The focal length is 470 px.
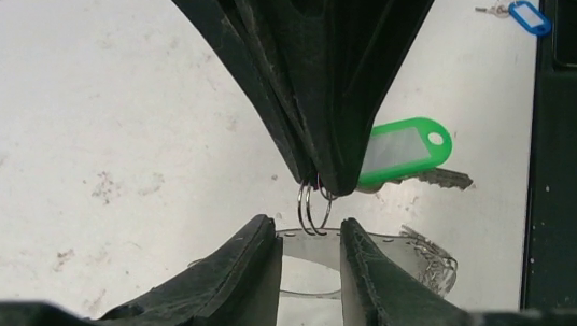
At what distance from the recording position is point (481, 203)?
328 mm

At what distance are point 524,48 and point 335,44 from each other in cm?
35.5

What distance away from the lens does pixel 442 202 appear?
33.6cm

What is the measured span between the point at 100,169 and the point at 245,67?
356mm

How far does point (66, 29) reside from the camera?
0.60 metres

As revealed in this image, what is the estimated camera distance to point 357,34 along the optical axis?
0.13 m

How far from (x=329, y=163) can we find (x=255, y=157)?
265 millimetres

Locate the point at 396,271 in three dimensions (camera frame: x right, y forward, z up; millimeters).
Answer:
(23, 95, -23)

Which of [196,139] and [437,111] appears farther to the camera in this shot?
[196,139]

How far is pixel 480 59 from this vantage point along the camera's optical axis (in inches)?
15.90

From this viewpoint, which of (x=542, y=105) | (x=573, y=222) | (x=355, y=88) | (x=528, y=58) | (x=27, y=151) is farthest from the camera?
(x=27, y=151)

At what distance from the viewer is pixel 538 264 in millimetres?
293

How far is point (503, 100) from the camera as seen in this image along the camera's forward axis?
0.37 metres

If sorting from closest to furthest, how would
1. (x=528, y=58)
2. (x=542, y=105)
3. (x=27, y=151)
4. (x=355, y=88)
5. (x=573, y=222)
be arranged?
1. (x=355, y=88)
2. (x=573, y=222)
3. (x=542, y=105)
4. (x=528, y=58)
5. (x=27, y=151)

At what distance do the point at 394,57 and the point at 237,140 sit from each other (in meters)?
0.29

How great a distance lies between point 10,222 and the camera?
436 millimetres

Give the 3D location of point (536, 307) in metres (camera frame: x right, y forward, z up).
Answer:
(0.156, 0.279, -0.091)

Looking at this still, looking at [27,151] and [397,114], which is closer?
[397,114]

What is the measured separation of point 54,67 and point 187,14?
506 millimetres

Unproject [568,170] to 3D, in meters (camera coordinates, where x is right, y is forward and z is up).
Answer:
(0.204, 0.323, -0.005)

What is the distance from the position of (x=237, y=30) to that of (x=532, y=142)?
30.5cm

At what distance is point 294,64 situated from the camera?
11.6 centimetres

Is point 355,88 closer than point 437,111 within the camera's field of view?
Yes
